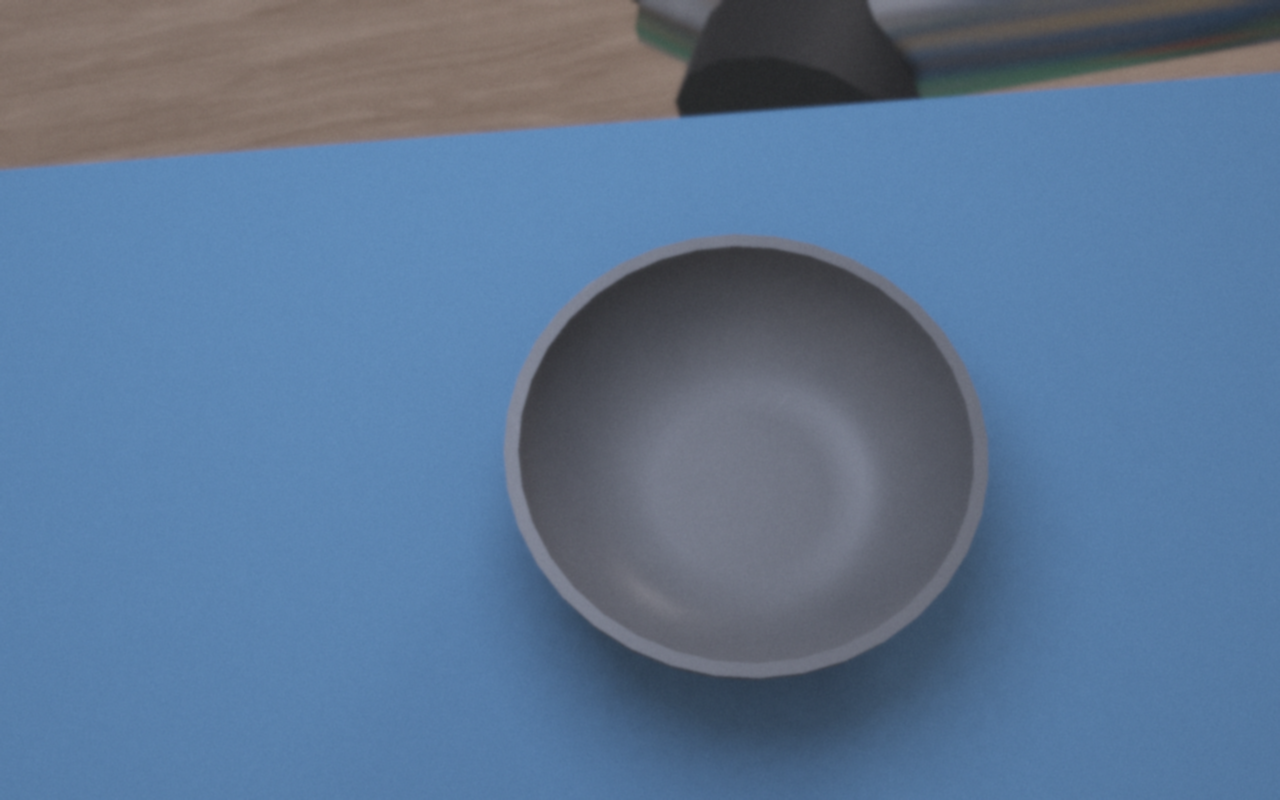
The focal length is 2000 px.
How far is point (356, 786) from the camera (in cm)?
41.8
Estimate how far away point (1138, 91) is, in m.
0.492
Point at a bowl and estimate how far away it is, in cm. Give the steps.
Location: (746, 456)
Endpoints: (536, 560), (956, 351)
Apparent size = √((956 − 536)² + (560 − 351)²) = 469 px
Real size ≈ 10.1 cm
Distance from the camera = focal length × real size ÷ apparent size = 2000 × 10.1 ÷ 469 = 43.1 cm
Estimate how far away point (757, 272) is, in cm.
44.6
